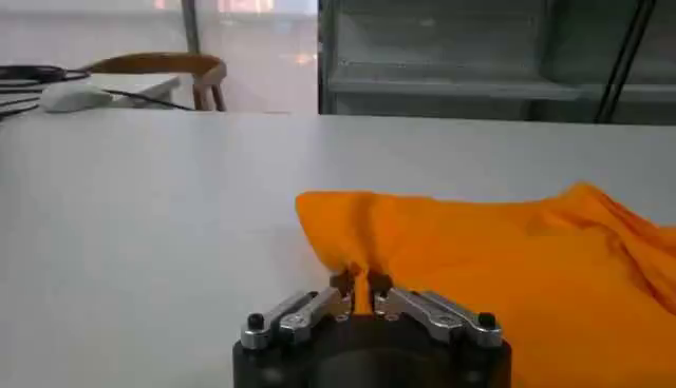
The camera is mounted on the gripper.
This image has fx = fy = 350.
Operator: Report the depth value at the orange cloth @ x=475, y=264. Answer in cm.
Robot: 23.4 cm
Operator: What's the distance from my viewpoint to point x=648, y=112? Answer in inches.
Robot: 51.3 in
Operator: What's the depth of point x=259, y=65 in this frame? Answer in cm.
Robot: 179.6 cm
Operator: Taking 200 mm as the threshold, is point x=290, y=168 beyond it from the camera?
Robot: yes
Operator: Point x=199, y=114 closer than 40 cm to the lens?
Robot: no
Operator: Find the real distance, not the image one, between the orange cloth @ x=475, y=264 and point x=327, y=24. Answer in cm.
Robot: 105.6 cm
